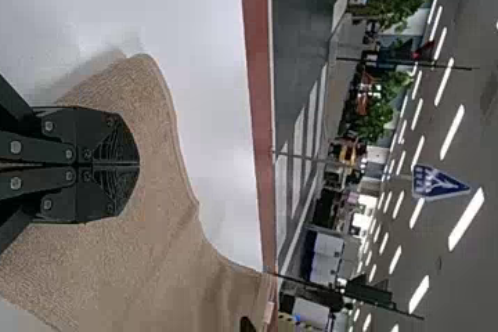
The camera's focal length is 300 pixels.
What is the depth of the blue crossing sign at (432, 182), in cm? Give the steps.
Actual size ≈ 49.2 cm
Endpoints: (412, 182), (464, 182)
Apparent size = 464 − 412 = 52 px
Depth = focal length × actual size ÷ apparent size = 300 × 49.2 ÷ 52 = 283.8 cm
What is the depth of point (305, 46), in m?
4.259
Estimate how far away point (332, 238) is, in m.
8.378
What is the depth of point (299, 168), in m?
5.481
